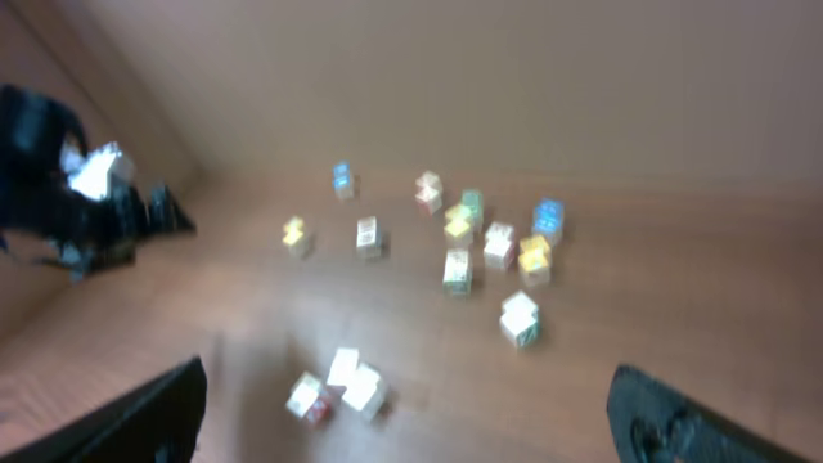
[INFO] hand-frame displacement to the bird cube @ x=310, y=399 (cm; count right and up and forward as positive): (-11.0, -29.2, +27.0)
